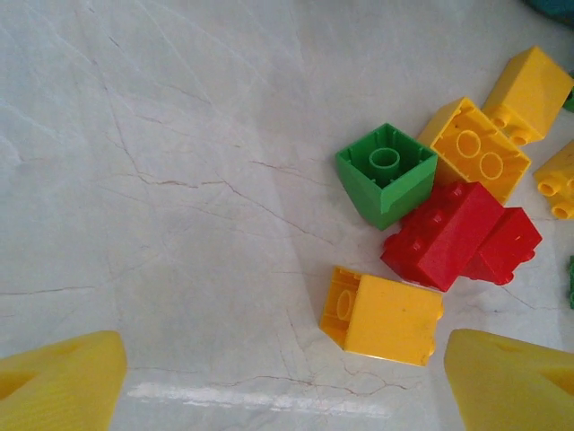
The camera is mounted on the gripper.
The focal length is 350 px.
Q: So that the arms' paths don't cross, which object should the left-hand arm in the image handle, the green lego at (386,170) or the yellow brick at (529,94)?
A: The green lego.
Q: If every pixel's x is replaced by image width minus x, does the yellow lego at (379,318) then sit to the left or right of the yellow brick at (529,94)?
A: Right.
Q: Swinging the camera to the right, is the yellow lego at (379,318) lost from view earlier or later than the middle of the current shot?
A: Later.
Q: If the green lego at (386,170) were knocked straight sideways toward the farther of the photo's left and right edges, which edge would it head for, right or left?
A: Left.
